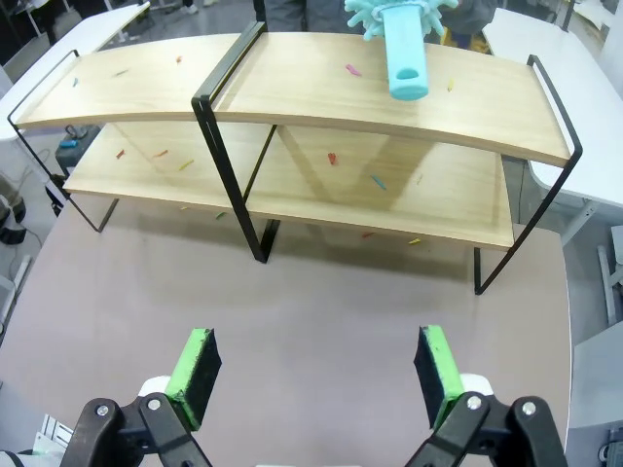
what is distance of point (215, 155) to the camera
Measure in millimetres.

407 mm

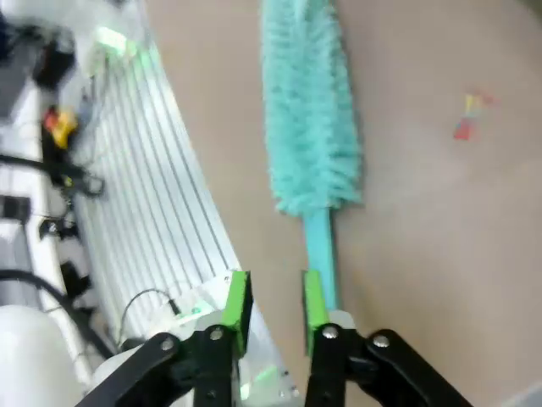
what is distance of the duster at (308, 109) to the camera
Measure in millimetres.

260 mm

